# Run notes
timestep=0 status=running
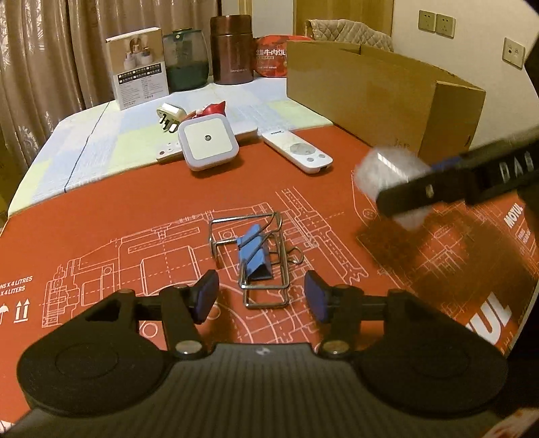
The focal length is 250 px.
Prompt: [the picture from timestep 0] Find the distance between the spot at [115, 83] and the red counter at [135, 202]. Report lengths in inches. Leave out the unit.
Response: 15.9

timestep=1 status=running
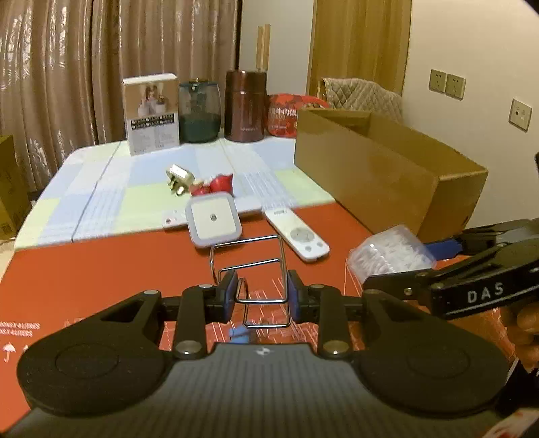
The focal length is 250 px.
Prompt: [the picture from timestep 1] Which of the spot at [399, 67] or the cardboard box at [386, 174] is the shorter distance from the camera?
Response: cardboard box at [386, 174]

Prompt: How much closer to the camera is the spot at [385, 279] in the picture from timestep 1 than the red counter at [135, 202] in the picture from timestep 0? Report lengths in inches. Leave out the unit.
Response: 4.2

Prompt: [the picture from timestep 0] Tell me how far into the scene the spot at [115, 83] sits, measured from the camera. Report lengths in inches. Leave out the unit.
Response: 17.8

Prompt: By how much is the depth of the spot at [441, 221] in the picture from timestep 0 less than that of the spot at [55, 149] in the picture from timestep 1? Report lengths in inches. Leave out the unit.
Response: 36.6

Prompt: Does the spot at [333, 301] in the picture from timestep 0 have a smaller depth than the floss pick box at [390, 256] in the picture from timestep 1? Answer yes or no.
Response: Yes.

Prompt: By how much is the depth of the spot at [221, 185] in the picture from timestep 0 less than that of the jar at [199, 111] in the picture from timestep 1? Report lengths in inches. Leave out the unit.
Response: 12.1

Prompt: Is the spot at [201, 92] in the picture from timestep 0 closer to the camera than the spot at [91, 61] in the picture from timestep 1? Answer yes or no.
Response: Yes.

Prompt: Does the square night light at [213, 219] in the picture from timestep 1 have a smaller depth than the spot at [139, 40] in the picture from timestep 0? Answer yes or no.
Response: Yes.

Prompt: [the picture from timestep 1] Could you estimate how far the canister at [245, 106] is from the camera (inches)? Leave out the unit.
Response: 23.7

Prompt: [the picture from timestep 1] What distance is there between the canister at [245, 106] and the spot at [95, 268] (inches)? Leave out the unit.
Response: 20.1

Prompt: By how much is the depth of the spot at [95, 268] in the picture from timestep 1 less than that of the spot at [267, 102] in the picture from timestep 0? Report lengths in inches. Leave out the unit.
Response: 8.5

